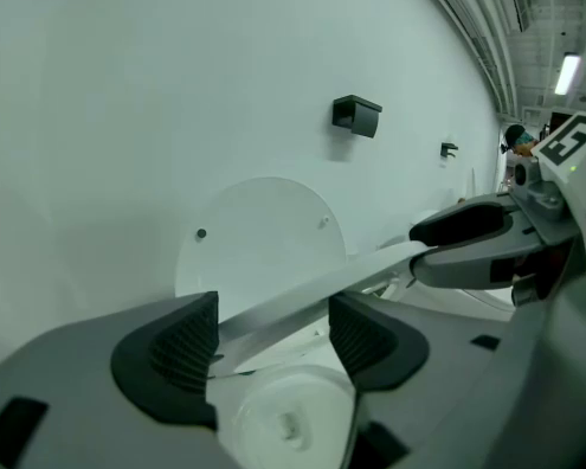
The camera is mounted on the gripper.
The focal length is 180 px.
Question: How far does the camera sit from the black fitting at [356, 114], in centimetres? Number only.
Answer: 52

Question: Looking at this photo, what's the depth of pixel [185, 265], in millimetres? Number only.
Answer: 270

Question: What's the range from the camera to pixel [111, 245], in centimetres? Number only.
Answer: 42

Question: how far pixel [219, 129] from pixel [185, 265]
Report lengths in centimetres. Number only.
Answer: 41

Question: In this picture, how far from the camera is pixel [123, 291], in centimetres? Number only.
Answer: 50

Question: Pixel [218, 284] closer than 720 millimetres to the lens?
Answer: Yes

